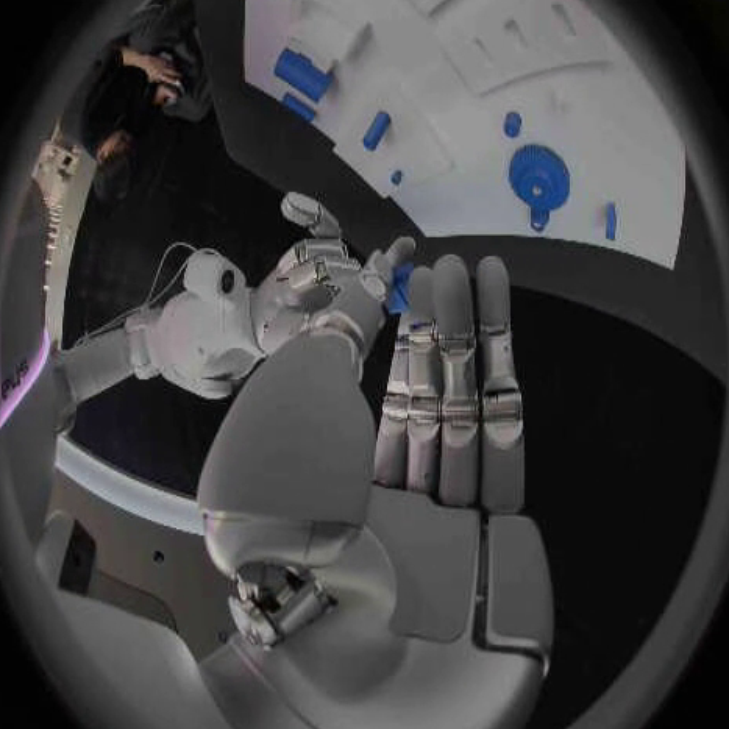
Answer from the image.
what depth is the point at (386, 135) at
[metres]
Answer: 0.186 meters
Report the point-to-point distance between the point at (465, 175) and the point at (531, 284). [metres]
Answer: 0.207 meters
Can you tell how far the point at (386, 192) is from the camera, in metres?
Answer: 0.294 meters
